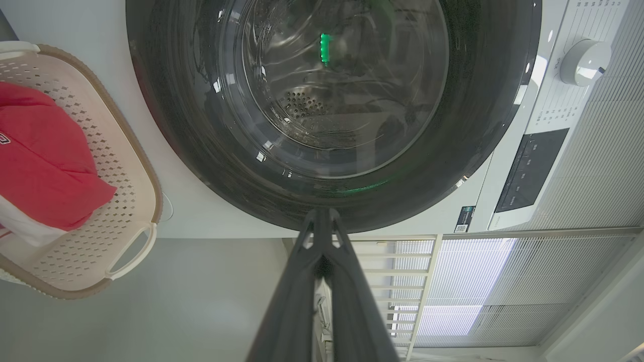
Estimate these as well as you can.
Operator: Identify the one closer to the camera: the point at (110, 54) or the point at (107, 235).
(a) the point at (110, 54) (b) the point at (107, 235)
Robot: a
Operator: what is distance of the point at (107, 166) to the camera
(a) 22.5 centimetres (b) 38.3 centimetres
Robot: b
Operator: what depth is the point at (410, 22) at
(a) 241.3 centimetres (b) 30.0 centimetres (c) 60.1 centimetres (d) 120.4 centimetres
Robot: b
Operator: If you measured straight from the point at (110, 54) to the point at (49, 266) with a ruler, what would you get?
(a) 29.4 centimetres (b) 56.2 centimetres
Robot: a
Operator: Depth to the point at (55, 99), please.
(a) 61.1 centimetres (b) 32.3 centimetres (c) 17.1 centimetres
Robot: b
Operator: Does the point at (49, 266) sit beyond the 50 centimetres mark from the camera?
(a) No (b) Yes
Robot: a
